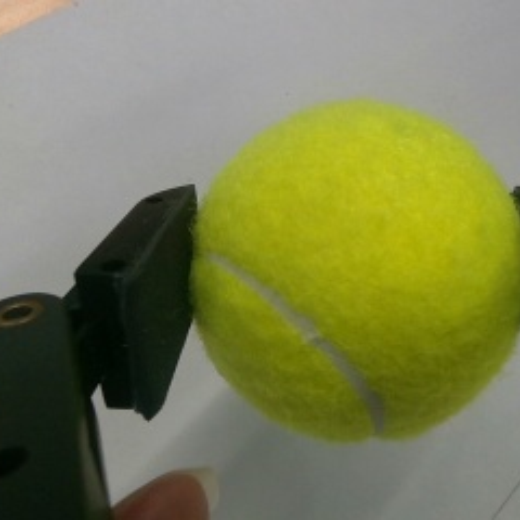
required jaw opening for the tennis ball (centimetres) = 6.6
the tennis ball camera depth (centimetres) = 7.9
